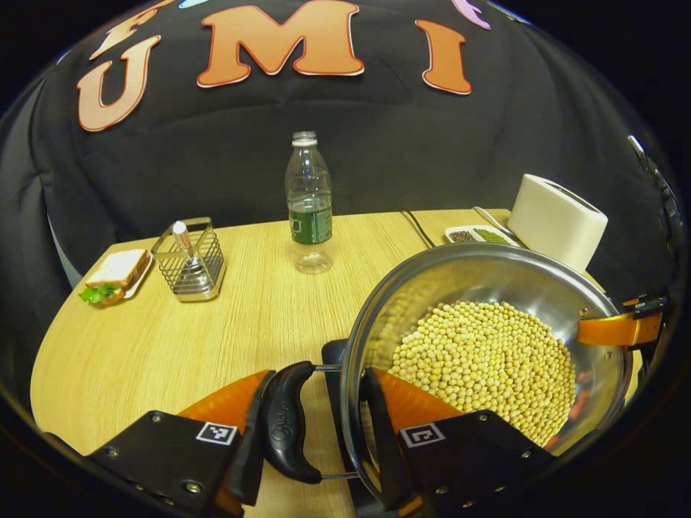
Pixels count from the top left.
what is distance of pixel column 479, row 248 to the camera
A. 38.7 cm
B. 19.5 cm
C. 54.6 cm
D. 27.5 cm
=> B
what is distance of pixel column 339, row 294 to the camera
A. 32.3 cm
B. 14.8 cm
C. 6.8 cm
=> A
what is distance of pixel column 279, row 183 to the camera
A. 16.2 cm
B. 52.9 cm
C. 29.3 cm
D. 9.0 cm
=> B
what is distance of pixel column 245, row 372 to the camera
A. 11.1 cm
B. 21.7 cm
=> B
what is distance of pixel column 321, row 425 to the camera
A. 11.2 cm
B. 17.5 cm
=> B
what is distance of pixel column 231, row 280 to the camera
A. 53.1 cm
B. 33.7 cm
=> B
